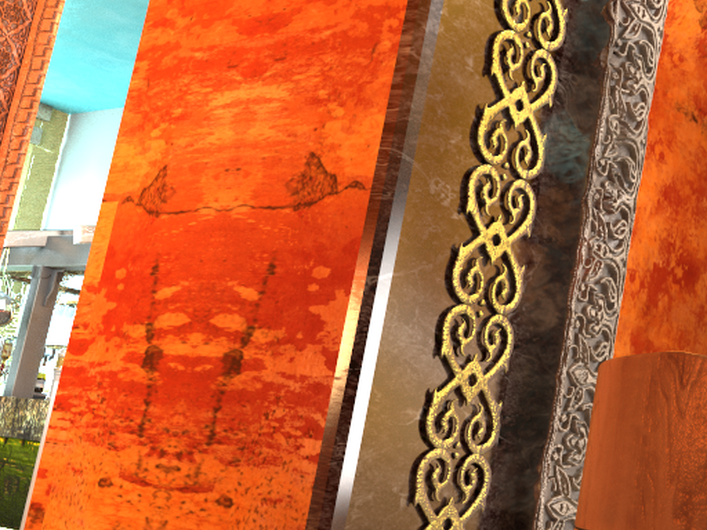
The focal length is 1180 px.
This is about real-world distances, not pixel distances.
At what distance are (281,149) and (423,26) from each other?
0.47 m

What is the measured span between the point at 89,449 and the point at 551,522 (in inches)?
46.5

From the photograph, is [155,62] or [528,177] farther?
[155,62]

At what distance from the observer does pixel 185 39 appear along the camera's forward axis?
3419 mm

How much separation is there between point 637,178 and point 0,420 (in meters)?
8.23

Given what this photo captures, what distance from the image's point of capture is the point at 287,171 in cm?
295

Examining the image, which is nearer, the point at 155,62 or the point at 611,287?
the point at 611,287

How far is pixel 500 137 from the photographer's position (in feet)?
9.55

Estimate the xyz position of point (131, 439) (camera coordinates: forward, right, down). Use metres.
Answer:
(3.13, -0.50, 0.43)

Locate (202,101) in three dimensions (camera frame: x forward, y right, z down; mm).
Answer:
(3286, -373, -421)

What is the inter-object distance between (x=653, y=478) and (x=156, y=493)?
7.13 feet

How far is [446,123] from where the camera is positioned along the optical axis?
9.16 feet

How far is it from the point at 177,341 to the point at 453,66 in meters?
0.95

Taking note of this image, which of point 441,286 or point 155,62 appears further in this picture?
point 155,62

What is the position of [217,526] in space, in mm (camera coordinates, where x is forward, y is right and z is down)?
(2812, -276, 584)

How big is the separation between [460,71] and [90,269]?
121 cm

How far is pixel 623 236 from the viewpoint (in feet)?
10.1

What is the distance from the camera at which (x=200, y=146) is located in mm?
3236

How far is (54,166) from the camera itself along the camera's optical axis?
1444 cm

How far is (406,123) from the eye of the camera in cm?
272

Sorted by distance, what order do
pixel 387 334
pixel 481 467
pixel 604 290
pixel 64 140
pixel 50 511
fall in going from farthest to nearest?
pixel 64 140
pixel 50 511
pixel 604 290
pixel 481 467
pixel 387 334

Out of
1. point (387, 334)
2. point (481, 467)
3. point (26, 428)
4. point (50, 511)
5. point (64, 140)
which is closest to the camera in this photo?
point (387, 334)

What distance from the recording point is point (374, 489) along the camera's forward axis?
2.65 meters
